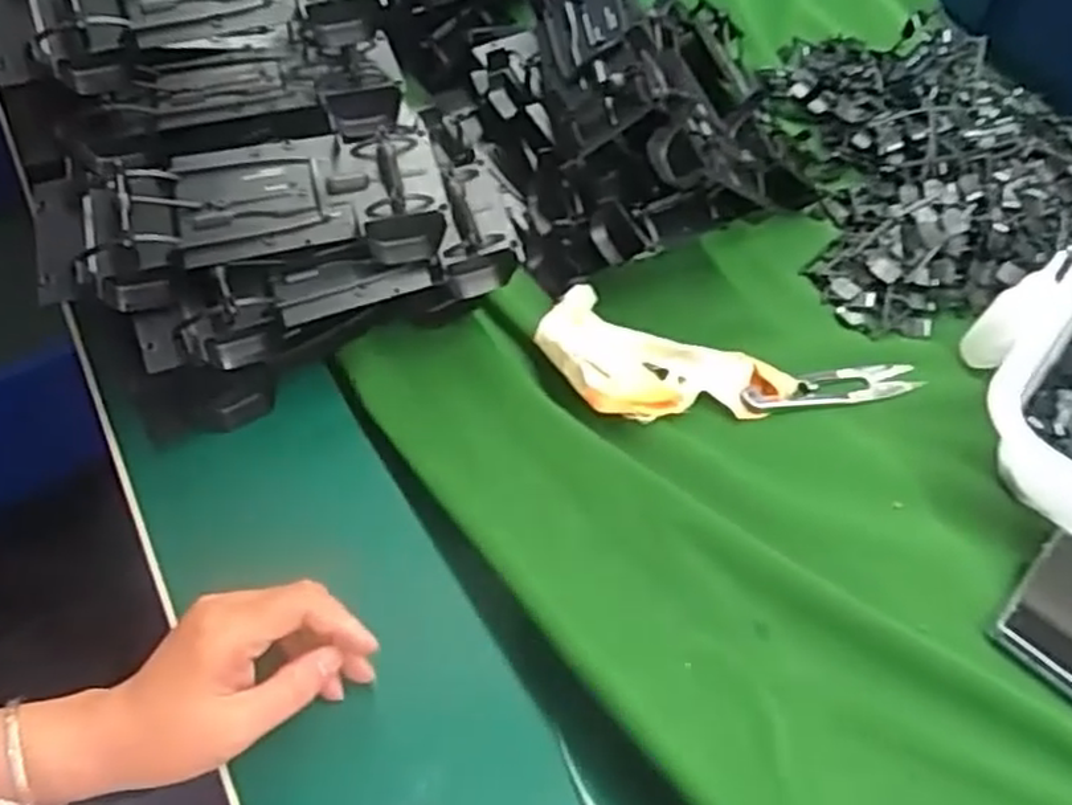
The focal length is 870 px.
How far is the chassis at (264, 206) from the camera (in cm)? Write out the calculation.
Endpoints: (36, 243), (446, 201)
Actual span: about 20.7 cm
Apparent span = sqrt((446 - 36)^2 + (243 - 201)^2) = 412 px
Depth = focal length * actual span / apparent span = 870 * 20.7 / 412 = 43.7 cm
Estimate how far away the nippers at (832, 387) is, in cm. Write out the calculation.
Endpoints: (742, 400), (921, 381)
Actual span: about 10.1 cm
Apparent span = sqrt((921 - 742)^2 + (400 - 381)^2) = 180 px
Depth = focal length * actual span / apparent span = 870 * 10.1 / 180 = 48.8 cm
